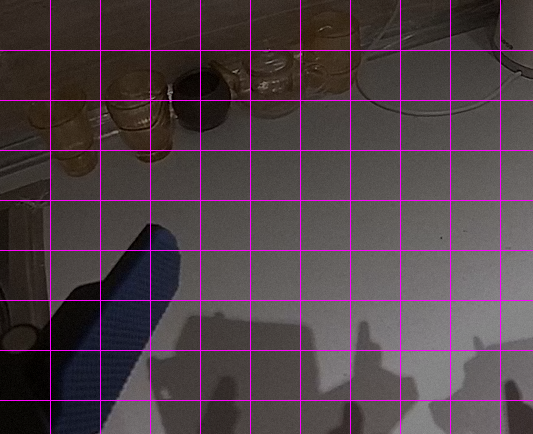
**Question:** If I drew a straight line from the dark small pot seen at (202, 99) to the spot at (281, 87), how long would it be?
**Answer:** Around 9.8 cm

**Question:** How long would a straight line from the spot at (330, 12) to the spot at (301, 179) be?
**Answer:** Around 23.1 cm

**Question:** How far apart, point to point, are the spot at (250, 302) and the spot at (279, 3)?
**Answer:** Around 36.2 cm

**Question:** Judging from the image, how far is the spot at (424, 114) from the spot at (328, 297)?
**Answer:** Around 27.8 cm

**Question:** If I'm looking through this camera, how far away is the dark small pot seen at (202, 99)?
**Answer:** Around 57.5 cm

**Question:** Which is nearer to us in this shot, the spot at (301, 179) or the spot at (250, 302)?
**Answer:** The spot at (250, 302)

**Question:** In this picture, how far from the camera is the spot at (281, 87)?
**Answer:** Around 59.2 cm

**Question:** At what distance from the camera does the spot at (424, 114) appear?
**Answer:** Around 58.5 cm

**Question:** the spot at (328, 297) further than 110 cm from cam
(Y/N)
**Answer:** N

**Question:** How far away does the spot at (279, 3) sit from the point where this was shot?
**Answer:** Around 58.0 cm

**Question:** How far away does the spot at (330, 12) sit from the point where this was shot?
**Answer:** Around 60.0 cm

